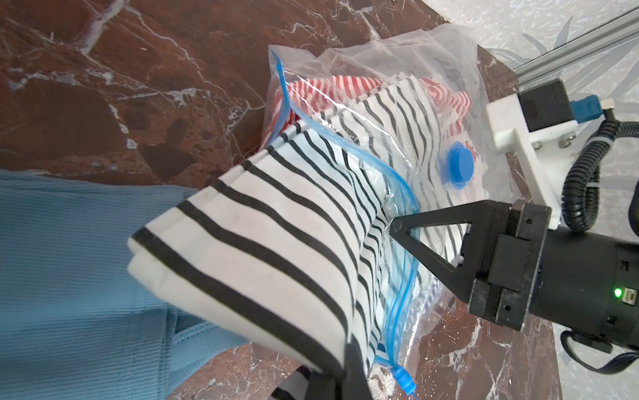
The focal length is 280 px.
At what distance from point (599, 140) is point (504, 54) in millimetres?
523

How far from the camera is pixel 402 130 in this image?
27.1 cm

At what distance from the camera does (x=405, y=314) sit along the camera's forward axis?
0.703 feet

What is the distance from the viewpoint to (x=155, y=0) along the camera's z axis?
0.666 feet

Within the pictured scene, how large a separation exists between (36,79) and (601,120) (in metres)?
0.351

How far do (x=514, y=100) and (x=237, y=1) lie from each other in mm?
230

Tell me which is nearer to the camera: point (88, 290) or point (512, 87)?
point (88, 290)

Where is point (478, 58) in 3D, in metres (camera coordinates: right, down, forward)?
(0.291, -0.241, 0.486)

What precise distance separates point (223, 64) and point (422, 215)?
0.193m

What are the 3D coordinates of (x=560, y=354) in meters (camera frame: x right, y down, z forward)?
(0.475, 0.284, 0.506)

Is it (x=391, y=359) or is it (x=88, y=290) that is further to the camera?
(x=391, y=359)

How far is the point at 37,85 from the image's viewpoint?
16.3 centimetres

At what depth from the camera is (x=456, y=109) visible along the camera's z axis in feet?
1.249

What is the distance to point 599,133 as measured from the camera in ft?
0.534

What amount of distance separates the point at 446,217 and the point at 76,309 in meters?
0.230

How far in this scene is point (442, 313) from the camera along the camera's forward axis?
32.3 centimetres

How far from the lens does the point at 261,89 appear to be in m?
0.238

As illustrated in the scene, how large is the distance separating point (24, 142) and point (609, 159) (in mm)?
781

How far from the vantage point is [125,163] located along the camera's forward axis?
0.180 metres

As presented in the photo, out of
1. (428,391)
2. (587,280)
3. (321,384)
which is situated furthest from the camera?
(428,391)

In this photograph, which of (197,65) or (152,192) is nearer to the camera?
(152,192)

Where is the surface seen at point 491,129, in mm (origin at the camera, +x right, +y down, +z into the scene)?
(121, -46, 186)

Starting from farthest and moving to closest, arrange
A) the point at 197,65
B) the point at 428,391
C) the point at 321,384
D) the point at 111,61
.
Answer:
the point at 428,391 > the point at 197,65 > the point at 111,61 > the point at 321,384
